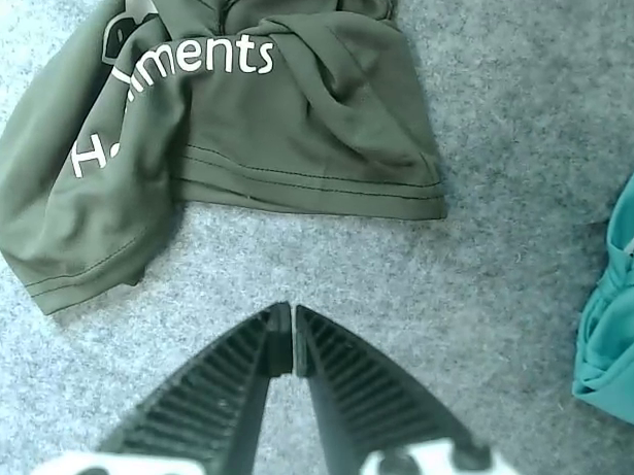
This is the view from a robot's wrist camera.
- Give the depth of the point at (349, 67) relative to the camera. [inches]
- That's 8.3 in.
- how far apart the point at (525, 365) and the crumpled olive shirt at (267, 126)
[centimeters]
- I get 18.1 cm.
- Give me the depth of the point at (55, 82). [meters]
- 0.226 m from the camera.
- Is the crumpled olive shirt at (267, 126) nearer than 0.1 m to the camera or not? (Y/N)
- N.
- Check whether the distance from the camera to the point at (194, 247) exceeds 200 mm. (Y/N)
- Y.
